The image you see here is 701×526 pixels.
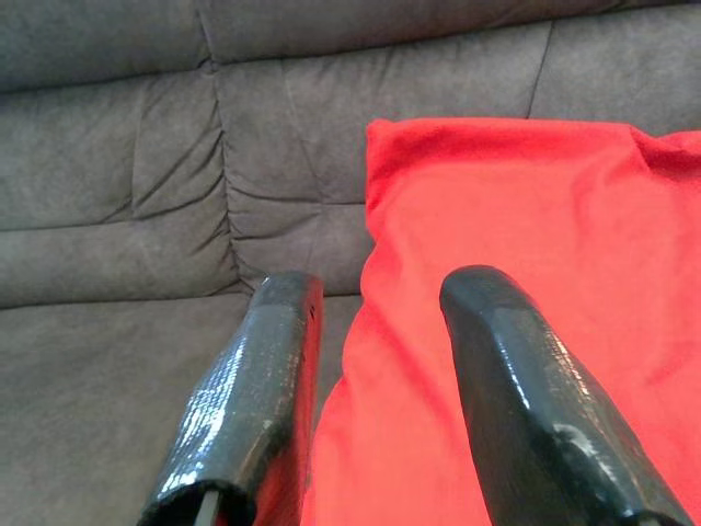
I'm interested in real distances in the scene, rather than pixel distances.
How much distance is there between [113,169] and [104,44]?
0.155 metres

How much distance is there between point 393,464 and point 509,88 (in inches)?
16.39

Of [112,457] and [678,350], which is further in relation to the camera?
[112,457]

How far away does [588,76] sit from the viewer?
48.0cm

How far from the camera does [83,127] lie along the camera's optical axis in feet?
1.944

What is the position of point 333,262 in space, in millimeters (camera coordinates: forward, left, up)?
(582, 30, -4)

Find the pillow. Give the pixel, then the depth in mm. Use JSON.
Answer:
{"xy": [515, 219], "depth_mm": 424}

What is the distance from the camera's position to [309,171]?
56.3 cm

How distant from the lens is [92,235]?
0.628 metres

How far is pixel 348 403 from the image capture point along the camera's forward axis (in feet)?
1.111

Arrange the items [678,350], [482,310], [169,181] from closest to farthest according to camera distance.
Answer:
[482,310] < [678,350] < [169,181]

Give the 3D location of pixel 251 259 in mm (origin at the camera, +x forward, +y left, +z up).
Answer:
(626, 148, 0)

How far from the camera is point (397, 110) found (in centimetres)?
52.1

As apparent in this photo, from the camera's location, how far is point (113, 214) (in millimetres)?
622

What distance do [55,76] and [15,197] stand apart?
0.589ft

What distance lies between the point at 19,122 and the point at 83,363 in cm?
34.3

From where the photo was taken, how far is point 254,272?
0.632m

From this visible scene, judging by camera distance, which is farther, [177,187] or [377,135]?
[177,187]
